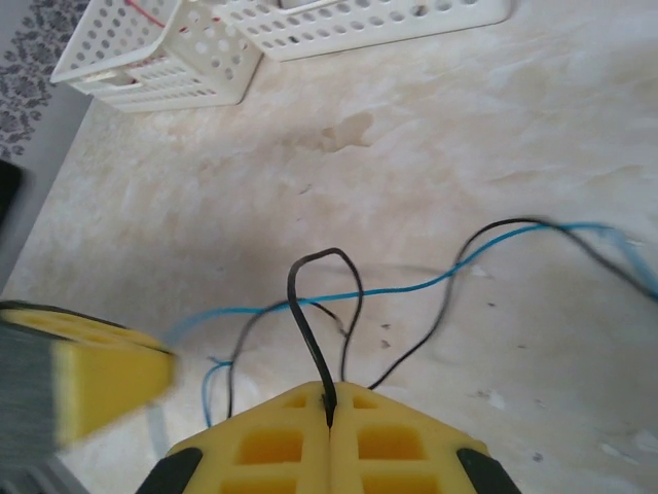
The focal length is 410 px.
Tell me the distance between the spot at 141,439 and the spot at 88,135. Give it in centimetres. No need to be exact.
Answer:
The estimated distance from the spot at 88,135 to the spot at 141,439 is 45 centimeters.
For this image, determine the depth of the spot at 229,402. Give it in centimetres. No need to be exact.
Answer:
The range from the camera to the spot at 229,402 is 24 centimeters.
What's the distance from my viewpoint to the spot at 561,371, in centimetres? No need to be exact.
Answer:
The camera sees the spot at 561,371 at a depth of 15 centimeters.
Camera-to-spot at 505,233 range, in centimetres? No need to be exact.
Answer:
The spot at 505,233 is at a depth of 18 centimeters.
